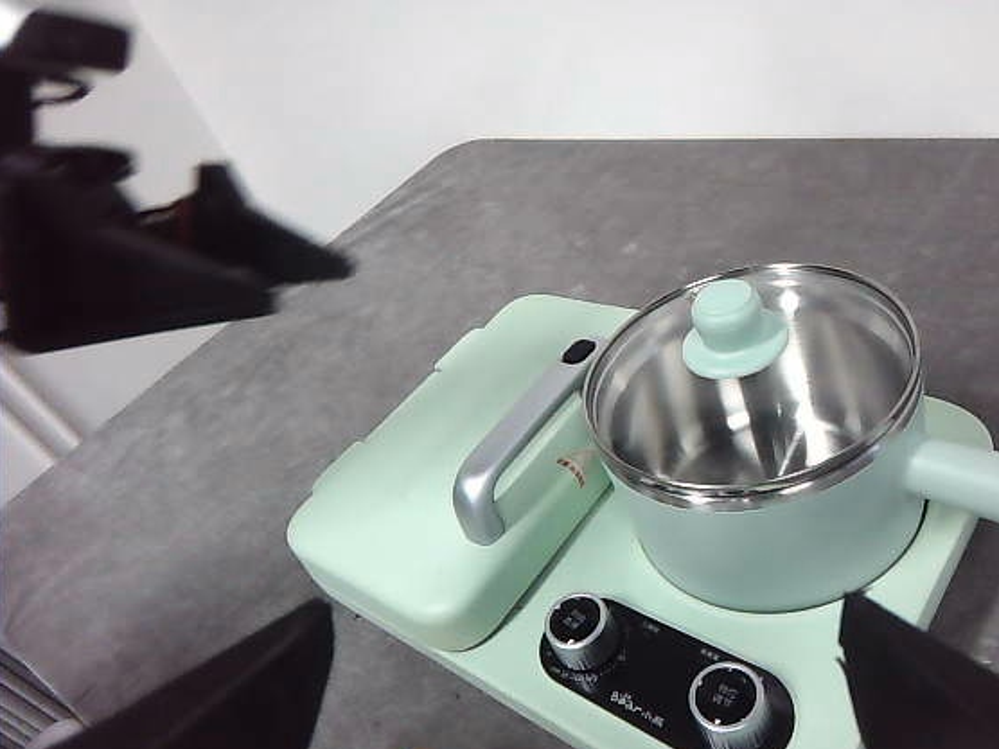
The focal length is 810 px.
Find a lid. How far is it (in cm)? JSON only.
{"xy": [753, 387], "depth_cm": 36.2}
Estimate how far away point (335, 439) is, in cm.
70.5
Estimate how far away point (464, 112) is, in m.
1.08
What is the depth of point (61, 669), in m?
0.60
